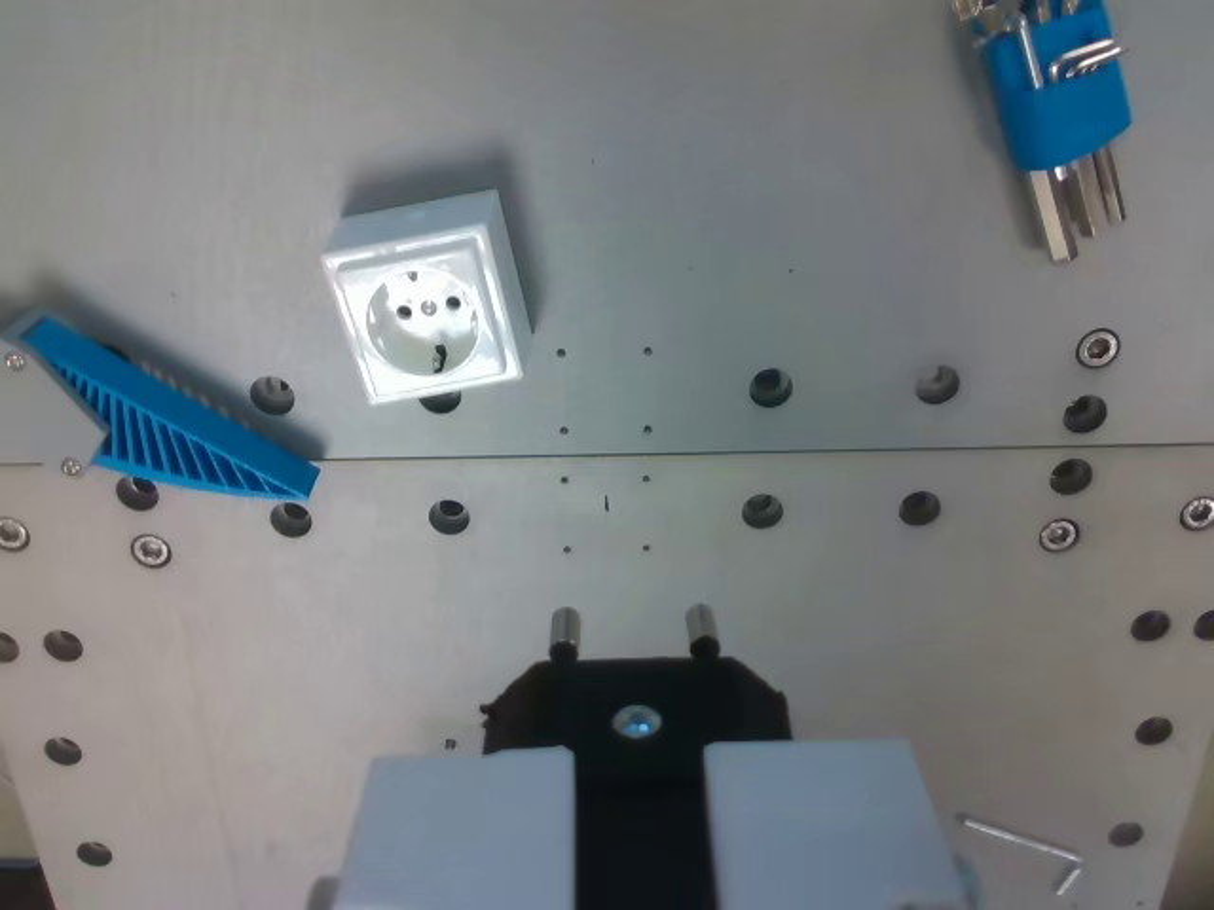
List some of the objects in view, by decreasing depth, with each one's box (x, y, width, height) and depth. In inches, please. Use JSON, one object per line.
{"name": "blue ribbed plastic part", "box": [21, 317, 298, 183], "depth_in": 18.2}
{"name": "white power socket", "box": [322, 191, 209, 213], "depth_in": 17.0}
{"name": "blue ribbed plastic part", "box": [984, 0, 148, 171], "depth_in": 16.5}
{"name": "blue hex key set", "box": [954, 0, 178, 264], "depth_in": 16.3}

